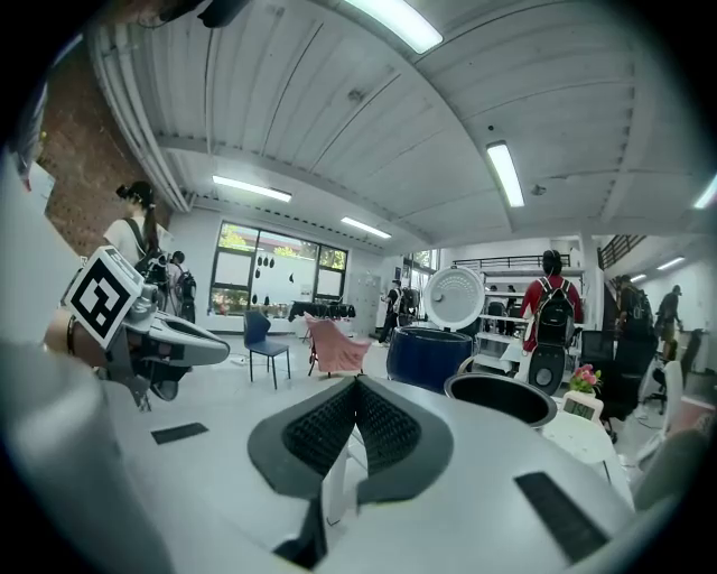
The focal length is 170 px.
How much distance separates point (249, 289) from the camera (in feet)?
11.630

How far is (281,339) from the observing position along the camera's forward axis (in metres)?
3.620

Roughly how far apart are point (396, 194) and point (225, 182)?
258.9 cm

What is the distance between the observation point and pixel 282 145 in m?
1.591

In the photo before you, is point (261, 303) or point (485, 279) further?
point (261, 303)

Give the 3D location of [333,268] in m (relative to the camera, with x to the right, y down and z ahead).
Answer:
(-0.727, -0.696, 4.791)

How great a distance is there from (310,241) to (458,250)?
604.2 cm

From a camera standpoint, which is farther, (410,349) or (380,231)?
(380,231)

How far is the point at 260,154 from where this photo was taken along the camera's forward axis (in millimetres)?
1697

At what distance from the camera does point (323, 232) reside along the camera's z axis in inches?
167.78

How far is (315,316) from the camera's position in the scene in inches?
129.67

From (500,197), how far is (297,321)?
4.644 metres

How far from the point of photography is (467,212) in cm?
259.6

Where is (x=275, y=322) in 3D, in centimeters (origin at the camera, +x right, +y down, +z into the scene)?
(-200.8, 71.0, 379.7)

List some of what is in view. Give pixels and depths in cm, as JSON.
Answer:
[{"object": "rice cooker", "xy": [428, 357], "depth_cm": 44.2}]

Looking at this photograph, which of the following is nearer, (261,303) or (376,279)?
(261,303)

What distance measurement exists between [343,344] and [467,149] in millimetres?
2585

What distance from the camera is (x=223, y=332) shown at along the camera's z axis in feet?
10.218
